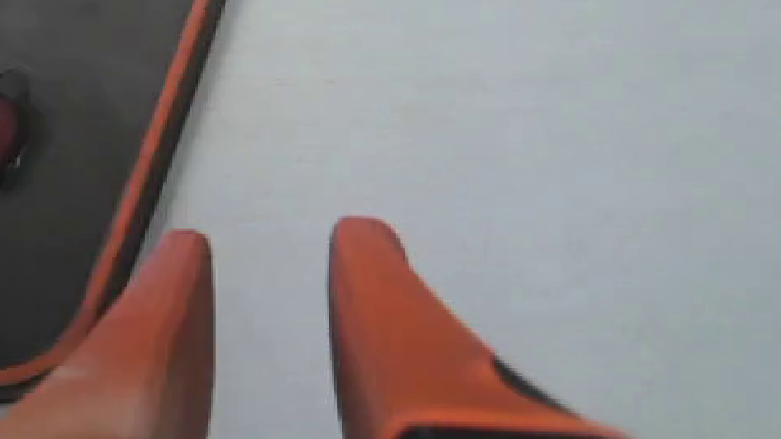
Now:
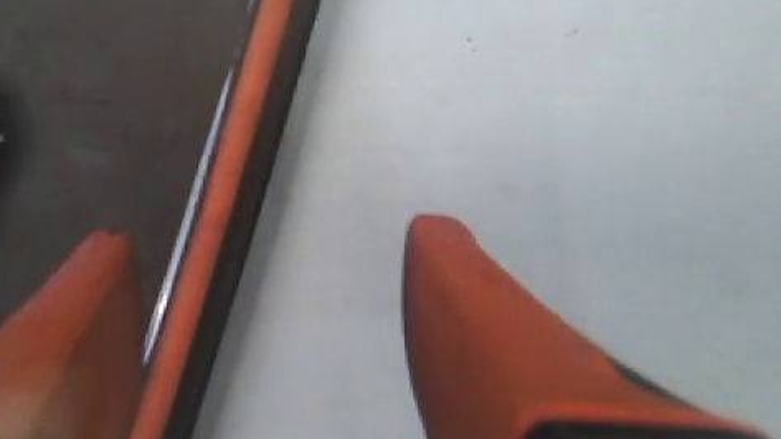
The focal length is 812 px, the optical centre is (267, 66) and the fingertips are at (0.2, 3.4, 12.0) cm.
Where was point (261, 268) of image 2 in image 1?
[165, 213]
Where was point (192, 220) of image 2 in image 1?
[128, 181]
